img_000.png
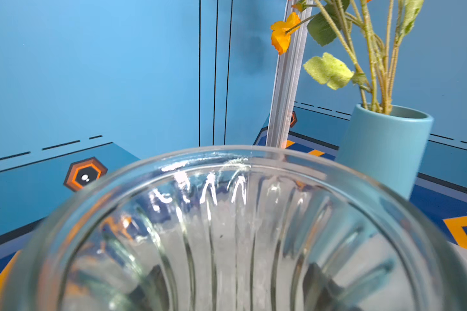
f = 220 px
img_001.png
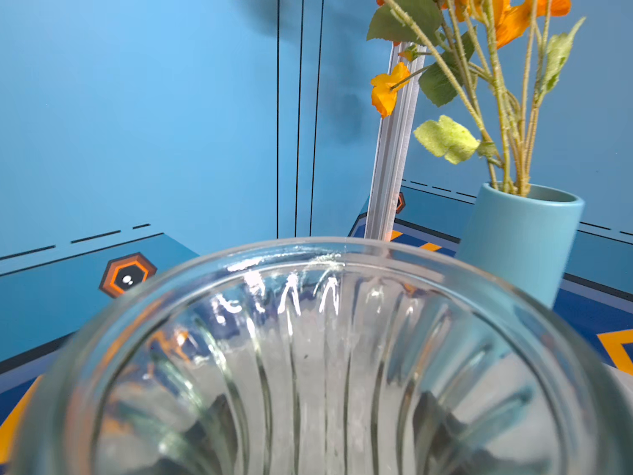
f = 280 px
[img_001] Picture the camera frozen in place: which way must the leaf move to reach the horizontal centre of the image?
Left
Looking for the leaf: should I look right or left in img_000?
Right
